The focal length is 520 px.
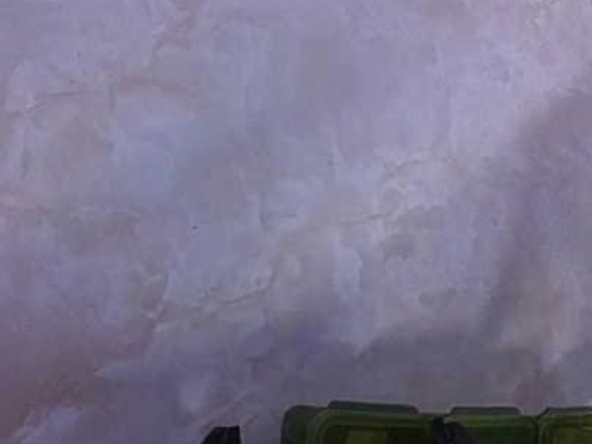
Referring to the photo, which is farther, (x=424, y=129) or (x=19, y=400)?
(x=424, y=129)

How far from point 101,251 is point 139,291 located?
0.012 metres

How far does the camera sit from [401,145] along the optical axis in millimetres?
140

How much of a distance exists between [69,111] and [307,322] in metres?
0.075

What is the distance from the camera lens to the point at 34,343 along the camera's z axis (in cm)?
9.9

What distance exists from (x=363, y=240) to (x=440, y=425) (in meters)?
0.054

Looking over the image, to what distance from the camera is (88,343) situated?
0.103 metres

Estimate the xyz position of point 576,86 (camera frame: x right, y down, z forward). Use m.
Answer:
(0.109, -0.052, 0.175)

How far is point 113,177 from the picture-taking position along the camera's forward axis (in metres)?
0.112

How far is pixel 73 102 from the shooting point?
0.369 ft

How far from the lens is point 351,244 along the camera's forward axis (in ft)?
0.421

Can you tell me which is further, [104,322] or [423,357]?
[423,357]

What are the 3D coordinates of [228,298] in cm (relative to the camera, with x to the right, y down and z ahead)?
(-1.5, 1.7, 11.5)

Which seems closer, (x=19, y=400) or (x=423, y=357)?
(x=19, y=400)

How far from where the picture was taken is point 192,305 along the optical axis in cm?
11.2

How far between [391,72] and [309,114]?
3.1cm

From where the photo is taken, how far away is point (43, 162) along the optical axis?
107mm

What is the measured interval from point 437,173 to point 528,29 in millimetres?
82

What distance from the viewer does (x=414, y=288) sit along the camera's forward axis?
0.431 ft

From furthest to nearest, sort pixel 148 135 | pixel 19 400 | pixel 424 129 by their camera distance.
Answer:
pixel 424 129 → pixel 148 135 → pixel 19 400

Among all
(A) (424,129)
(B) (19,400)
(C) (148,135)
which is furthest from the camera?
(A) (424,129)

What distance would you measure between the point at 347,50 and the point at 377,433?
10.2cm

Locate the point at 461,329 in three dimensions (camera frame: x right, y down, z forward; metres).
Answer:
(0.044, 0.029, 0.133)
